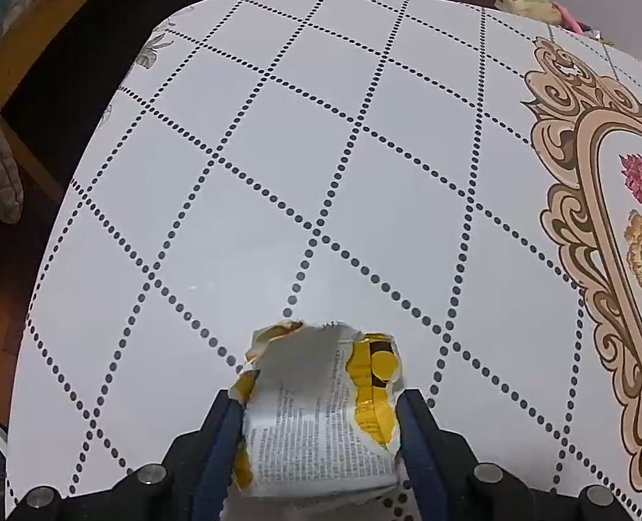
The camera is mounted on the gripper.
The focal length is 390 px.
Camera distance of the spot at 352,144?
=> 7 inches
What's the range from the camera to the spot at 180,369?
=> 5 inches
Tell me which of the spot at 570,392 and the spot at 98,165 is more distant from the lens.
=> the spot at 98,165
